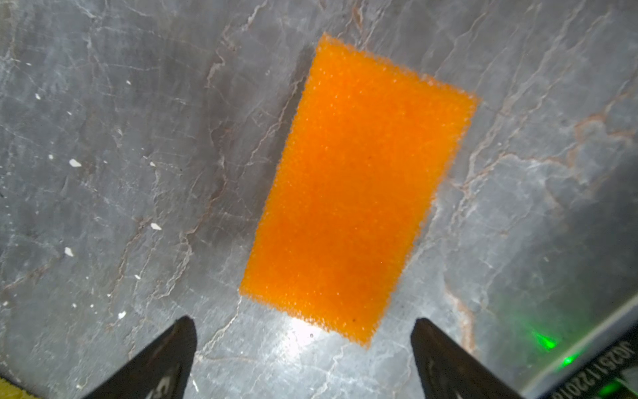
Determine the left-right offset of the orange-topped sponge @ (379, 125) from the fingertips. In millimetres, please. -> Probably 29 mm to the right.
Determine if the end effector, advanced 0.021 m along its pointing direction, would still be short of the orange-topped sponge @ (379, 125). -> Yes
